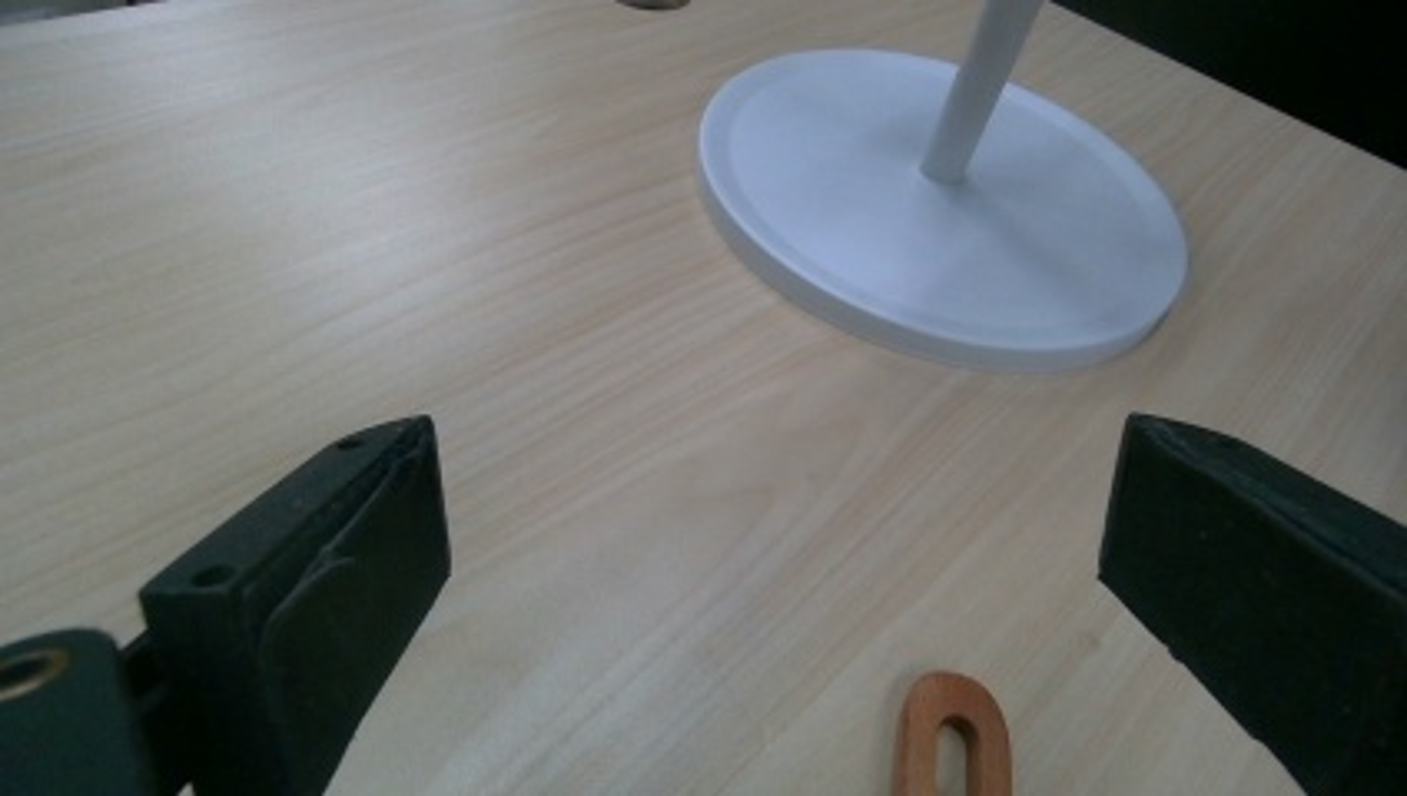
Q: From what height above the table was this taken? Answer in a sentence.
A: The lens's height over the table is 17.6cm.
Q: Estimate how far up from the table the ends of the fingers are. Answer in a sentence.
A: The tool tip's height over the table is 8.4cm.
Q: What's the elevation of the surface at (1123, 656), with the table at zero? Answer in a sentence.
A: The surface at (1123, 656) is 0.0cm above the table.
